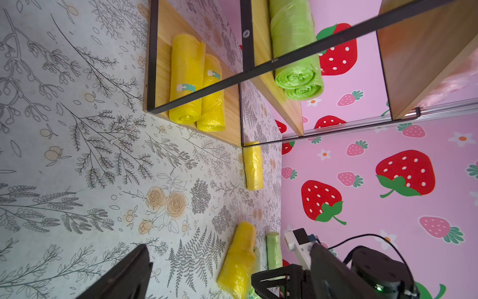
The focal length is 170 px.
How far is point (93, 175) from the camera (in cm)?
18.3
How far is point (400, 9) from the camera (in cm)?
10.2
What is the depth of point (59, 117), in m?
0.166
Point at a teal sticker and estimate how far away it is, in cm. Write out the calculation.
Position in the image: (181, 87)
Endpoints: (176, 87), (195, 87)
Apparent span = 195 - 176 = 19 px
Physical span ~ 2.8 cm
Depth = focal length * physical span / apparent span = 170 * 2.8 / 19 = 25.1 cm
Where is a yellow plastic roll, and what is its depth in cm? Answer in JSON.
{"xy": [188, 50], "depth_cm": 26.4}
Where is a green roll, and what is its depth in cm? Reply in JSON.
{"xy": [292, 31], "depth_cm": 19.4}
